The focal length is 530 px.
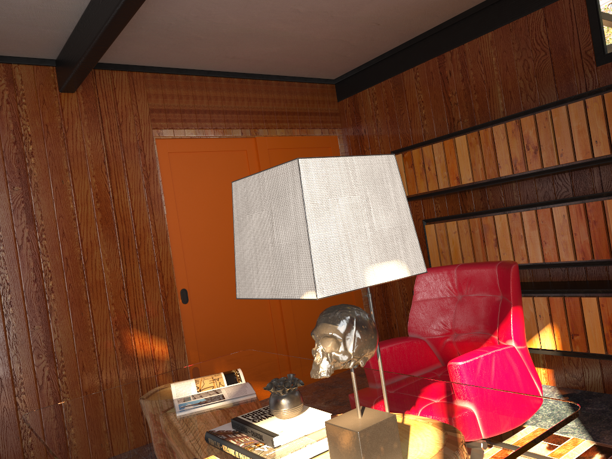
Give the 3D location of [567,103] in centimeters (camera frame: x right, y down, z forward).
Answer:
(143, -69, 290)

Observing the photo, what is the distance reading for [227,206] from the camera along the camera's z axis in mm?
4103

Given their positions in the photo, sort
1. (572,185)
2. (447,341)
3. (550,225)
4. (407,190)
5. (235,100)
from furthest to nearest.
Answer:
1. (235,100)
2. (407,190)
3. (572,185)
4. (550,225)
5. (447,341)

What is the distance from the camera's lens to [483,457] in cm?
125

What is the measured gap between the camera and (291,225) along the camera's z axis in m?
1.06

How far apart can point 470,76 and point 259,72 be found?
64.6 inches

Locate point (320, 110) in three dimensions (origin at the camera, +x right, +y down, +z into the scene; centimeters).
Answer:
(12, -105, 468)

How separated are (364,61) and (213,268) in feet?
6.92

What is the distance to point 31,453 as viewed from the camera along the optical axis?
3113 millimetres

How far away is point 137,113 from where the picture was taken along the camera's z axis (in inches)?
146

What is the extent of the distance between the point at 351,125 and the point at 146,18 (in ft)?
7.09

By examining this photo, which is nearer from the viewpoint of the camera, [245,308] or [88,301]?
[88,301]

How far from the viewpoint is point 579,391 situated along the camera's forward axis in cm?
331

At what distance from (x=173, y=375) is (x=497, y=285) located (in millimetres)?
1619

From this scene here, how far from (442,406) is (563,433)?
5.07 ft

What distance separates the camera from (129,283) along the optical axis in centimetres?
355

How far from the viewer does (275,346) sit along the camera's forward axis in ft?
13.9

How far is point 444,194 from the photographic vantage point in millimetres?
3692

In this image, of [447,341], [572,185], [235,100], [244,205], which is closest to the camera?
[244,205]

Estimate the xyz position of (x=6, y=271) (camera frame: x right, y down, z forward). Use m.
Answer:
(-1.77, 0.25, 3.13)

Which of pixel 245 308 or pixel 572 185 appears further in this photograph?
pixel 245 308

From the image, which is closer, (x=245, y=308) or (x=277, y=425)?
(x=277, y=425)

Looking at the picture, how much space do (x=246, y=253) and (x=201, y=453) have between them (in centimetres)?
70
